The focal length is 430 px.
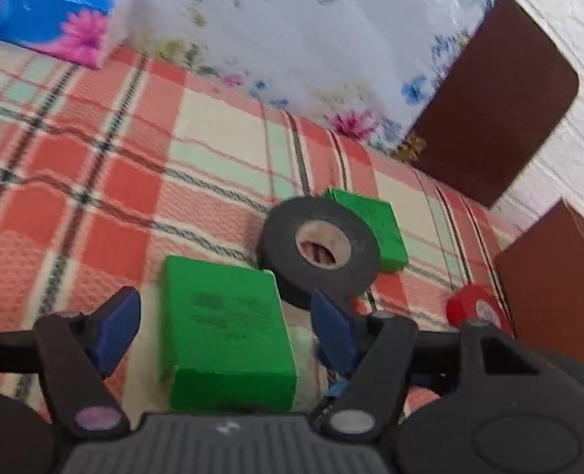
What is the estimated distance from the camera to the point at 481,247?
45.4 cm

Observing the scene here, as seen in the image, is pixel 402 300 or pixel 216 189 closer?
pixel 216 189

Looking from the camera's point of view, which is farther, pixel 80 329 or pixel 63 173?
pixel 63 173

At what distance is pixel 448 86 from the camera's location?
43.9cm

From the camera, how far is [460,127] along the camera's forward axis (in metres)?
0.481

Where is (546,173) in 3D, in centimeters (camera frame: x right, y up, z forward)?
(40.7, 8.7, 58.8)

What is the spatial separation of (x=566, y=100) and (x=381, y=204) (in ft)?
1.181

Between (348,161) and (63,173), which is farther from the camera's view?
(348,161)

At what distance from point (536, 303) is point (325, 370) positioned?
26.5 cm

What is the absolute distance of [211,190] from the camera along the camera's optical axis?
10.70 inches

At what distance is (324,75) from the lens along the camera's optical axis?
16.28 inches

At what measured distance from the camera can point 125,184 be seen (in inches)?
9.17

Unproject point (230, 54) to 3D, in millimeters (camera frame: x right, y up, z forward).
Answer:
(-56, 176, 385)

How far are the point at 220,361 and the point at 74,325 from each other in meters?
0.088

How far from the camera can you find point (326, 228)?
0.269m

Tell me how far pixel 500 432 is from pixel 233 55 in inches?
15.64

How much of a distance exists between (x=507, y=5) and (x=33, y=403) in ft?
1.704

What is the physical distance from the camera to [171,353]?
167 mm

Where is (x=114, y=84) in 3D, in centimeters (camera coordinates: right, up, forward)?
(-13.1, 11.3, 28.7)

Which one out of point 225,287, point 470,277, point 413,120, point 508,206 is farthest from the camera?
point 508,206

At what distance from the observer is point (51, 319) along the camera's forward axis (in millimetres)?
88

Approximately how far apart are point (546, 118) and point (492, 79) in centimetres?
11.9

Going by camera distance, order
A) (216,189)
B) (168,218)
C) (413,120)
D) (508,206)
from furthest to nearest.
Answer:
(508,206) → (413,120) → (216,189) → (168,218)
